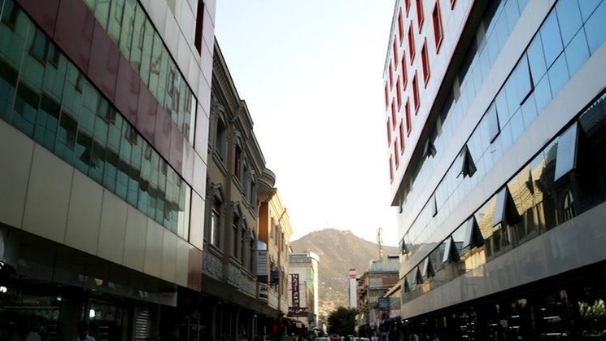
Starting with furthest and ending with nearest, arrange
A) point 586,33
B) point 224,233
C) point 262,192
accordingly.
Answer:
1. point 262,192
2. point 224,233
3. point 586,33

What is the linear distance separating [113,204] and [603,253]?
11754 millimetres

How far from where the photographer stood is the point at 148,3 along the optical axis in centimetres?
1408

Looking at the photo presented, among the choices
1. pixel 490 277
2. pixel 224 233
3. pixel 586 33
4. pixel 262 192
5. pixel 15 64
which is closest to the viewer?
pixel 15 64

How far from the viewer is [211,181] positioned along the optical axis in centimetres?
2252

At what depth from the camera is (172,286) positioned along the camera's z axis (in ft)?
52.5

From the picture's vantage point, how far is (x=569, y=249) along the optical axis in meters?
13.4

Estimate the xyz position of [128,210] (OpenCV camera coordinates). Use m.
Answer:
(-4.36, 1.00, 12.49)

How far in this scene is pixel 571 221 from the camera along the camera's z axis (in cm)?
1337

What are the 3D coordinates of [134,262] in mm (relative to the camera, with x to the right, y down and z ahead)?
(-4266, 2339, 12667)

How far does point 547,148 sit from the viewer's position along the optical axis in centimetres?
1485

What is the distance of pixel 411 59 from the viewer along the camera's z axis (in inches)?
1325

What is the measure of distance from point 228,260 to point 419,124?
15.5 meters

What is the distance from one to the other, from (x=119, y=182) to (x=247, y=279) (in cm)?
1965

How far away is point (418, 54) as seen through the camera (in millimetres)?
31438

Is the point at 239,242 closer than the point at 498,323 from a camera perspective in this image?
No

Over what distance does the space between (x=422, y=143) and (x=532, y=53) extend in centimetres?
1790

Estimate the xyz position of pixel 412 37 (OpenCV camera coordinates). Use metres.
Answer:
(7.47, -8.99, 33.29)

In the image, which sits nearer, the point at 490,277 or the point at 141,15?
the point at 141,15

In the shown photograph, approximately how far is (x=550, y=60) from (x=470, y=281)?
1311cm

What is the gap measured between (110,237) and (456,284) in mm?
20546

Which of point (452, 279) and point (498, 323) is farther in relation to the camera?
point (452, 279)

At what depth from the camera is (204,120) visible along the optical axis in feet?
66.7
